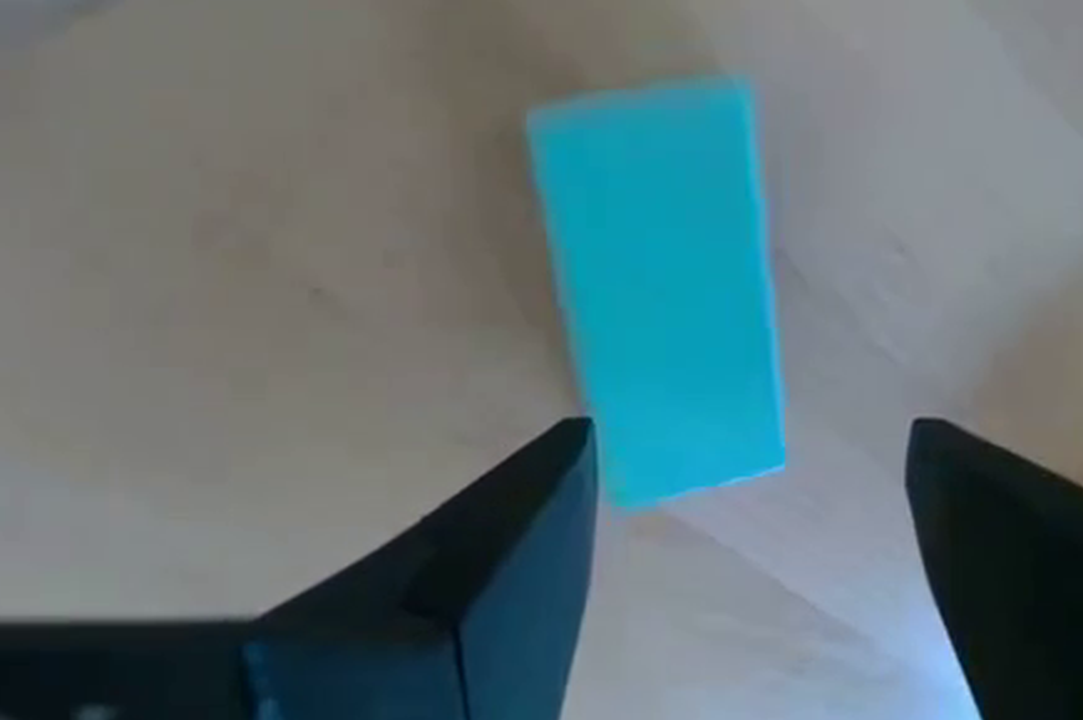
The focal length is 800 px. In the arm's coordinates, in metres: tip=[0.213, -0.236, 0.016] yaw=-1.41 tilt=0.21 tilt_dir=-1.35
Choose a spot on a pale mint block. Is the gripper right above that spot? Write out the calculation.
Pale mint block: pixel (654, 286)
Where the gripper would land: (696, 404)
Gap right in the picture: about -0.008 m
Gap up in the picture: about 0.021 m
Picture right, in the arm's axes = (cos(yaw), sin(yaw)) = (cos(-1.41), sin(-1.41)) = (0.160, -0.987)
Picture up, in the arm's axes = (-sin(yaw), cos(yaw)) = (0.987, 0.160)
Move = gap right * picture right + gap up * picture up = -0.008 * (0.160, -0.987) + 0.021 * (0.987, 0.160) = (0.019, 0.011) m
New position = tip + move = (0.213, -0.236) + (0.019, 0.011) = (0.232, -0.225) m
Length of the move = sqrt(0.019^2 + 0.011^2) = 0.022 m
Lined up (within 0.02 m)? 0.022 >= 0.02, so no
